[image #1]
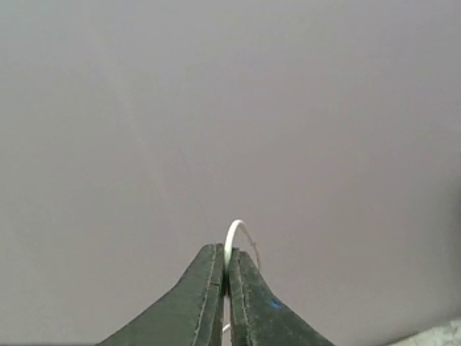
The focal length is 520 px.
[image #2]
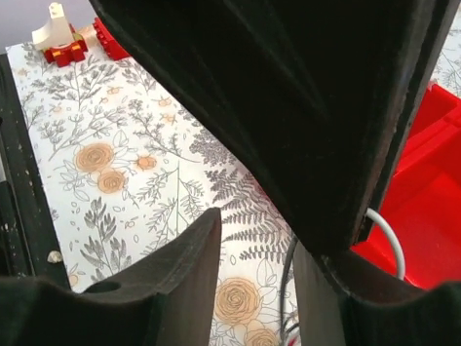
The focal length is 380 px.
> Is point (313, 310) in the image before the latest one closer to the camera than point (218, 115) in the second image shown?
nope
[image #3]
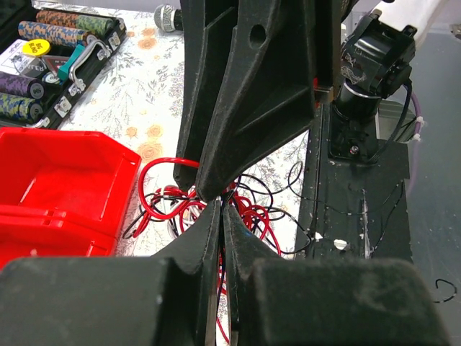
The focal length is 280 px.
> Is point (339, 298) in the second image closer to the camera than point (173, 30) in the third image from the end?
yep
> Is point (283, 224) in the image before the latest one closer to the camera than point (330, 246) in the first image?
yep
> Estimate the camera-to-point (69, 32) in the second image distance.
0.509 m
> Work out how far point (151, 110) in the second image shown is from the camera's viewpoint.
0.455 m
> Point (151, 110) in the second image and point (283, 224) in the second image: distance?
0.211 m
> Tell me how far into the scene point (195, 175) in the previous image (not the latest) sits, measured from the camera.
0.394 m
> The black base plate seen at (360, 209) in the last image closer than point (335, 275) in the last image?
nope
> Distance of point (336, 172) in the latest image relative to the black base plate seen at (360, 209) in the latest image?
0.062 m
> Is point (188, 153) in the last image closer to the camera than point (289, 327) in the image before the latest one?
yep
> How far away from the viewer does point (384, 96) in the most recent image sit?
0.378 m
